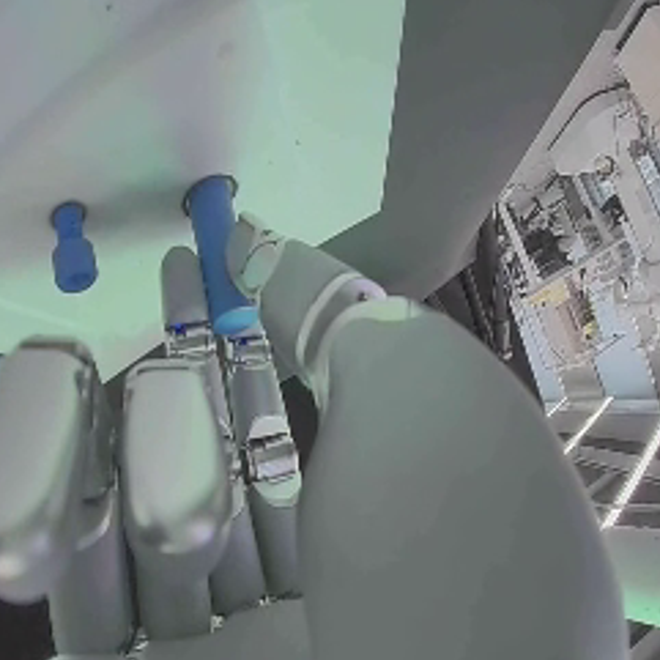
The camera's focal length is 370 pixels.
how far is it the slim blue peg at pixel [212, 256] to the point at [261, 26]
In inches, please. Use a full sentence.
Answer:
The distance separating the slim blue peg at pixel [212, 256] and the point at [261, 26] is roughly 2.4 inches.
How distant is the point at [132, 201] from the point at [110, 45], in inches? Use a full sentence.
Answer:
The actual distance between the point at [110, 45] and the point at [132, 201] is close to 2.0 inches.
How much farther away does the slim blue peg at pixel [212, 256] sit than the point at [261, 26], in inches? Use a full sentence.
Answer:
Along the optical axis, the slim blue peg at pixel [212, 256] lies beyond the point at [261, 26] by 1.3 inches.
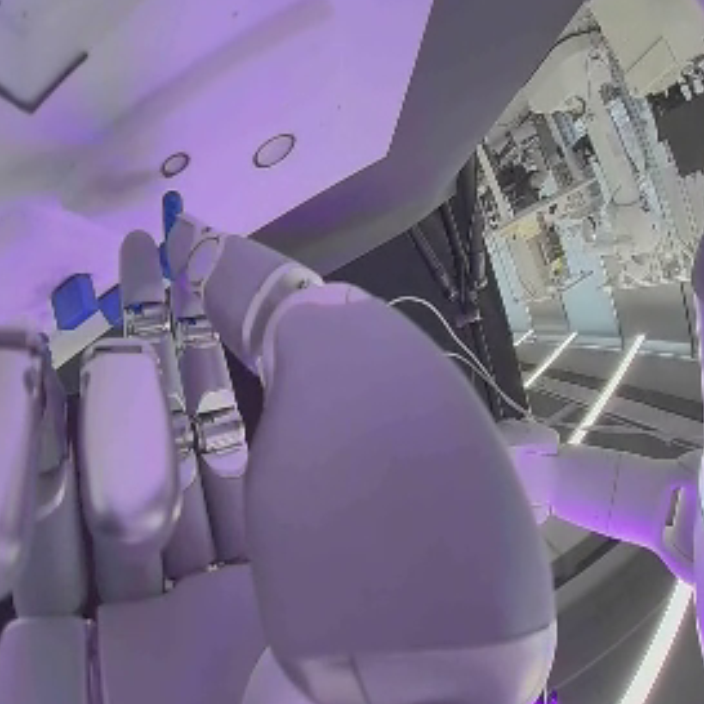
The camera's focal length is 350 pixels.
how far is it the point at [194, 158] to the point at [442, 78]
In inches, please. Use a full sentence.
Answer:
The distance separating the point at [194, 158] and the point at [442, 78] is roughly 6.0 inches.
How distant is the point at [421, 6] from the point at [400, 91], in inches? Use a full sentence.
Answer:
The actual distance between the point at [400, 91] and the point at [421, 6] is close to 2.4 inches.
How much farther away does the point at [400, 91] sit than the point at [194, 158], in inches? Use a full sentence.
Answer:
Along the optical axis, the point at [400, 91] lies beyond the point at [194, 158] by 2.1 inches.
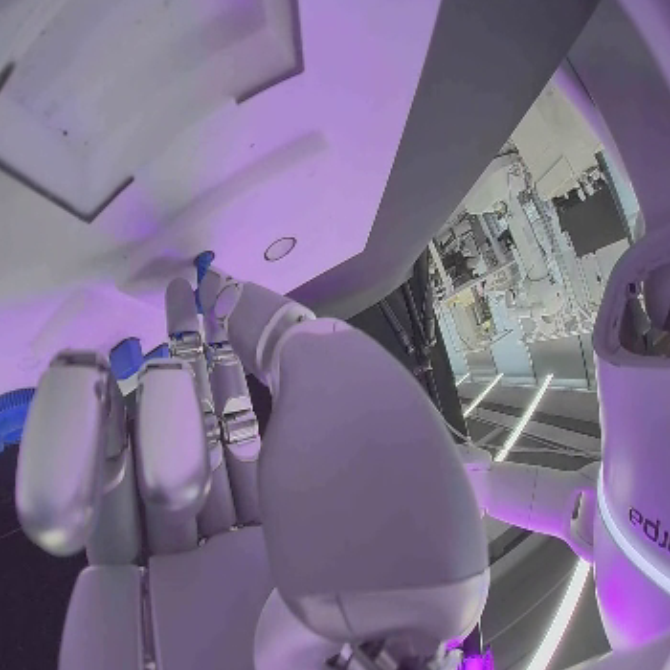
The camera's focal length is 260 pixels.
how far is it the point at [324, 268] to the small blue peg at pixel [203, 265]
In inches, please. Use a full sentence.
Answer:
The distance separating the point at [324, 268] and the small blue peg at pixel [203, 265] is roughly 6.1 inches.
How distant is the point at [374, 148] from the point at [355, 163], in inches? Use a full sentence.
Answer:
The actual distance between the point at [355, 163] and the point at [374, 148] is close to 0.5 inches.
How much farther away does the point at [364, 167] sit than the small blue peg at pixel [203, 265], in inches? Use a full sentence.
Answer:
Along the optical axis, the point at [364, 167] lies beyond the small blue peg at pixel [203, 265] by 1.0 inches.
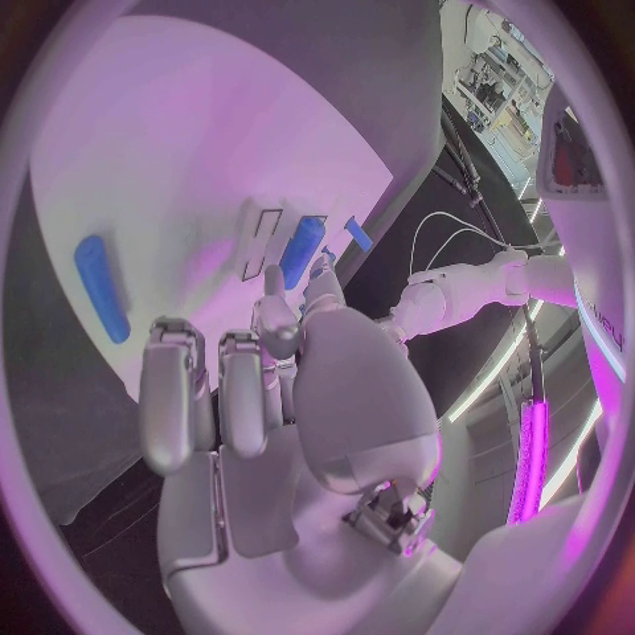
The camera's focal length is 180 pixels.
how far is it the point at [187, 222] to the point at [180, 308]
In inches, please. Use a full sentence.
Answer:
The distance separating the point at [187, 222] and the point at [180, 308] is roughly 2.3 inches.
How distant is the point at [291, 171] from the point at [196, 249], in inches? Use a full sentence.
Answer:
The actual distance between the point at [196, 249] and the point at [291, 171] is close to 3.0 inches.
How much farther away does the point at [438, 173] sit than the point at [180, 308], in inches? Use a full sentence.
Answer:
Along the optical axis, the point at [438, 173] lies beyond the point at [180, 308] by 14.5 inches.
